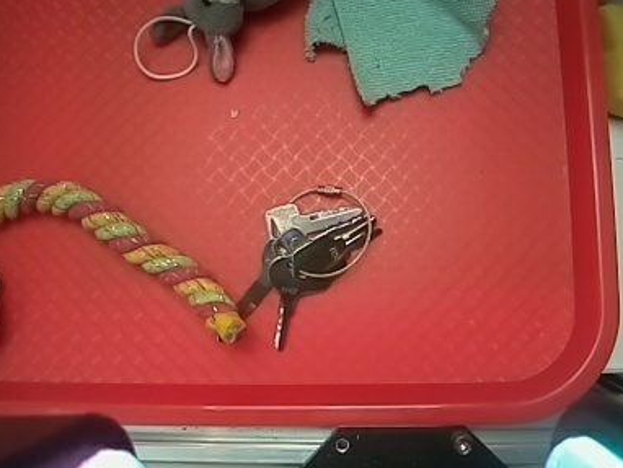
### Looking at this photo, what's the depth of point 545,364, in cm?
roughly 27.2 centimeters

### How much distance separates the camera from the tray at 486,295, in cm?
roughly 27.8 centimeters

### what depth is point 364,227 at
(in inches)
roughly 11.1 inches

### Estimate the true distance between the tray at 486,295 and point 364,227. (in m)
roughly 0.074 meters

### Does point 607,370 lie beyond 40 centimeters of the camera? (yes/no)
no

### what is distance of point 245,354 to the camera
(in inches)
roughly 11.0 inches

